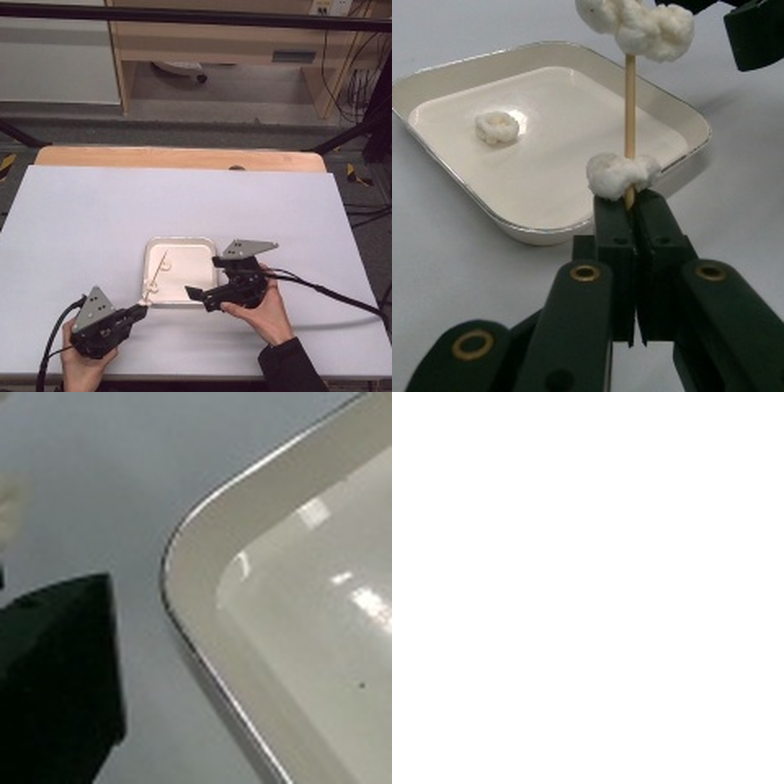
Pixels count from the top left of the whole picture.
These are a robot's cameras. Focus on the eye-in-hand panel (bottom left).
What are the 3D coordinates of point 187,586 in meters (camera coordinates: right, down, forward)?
(-0.001, 0.000, 0.199)

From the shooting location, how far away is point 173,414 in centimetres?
26.6

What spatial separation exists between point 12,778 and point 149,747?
0.388ft

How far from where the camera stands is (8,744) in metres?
0.07

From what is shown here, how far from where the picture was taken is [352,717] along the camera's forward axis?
0.557ft

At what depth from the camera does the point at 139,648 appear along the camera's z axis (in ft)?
0.69

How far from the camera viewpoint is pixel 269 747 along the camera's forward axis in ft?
0.52

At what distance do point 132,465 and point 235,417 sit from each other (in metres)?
0.04

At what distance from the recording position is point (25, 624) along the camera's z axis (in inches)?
3.26

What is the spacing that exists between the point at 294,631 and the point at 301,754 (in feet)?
0.11

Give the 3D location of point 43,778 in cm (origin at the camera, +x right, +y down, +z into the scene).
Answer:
(-1.4, 1.9, 7.9)

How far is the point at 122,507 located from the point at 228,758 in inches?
3.89

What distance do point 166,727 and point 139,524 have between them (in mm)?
72

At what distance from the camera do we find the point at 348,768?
0.16 meters

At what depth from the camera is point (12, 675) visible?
75 millimetres

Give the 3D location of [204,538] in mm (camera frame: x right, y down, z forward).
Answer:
(3, -13, 206)

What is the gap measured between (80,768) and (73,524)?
0.560 feet

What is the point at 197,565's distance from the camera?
0.20 metres
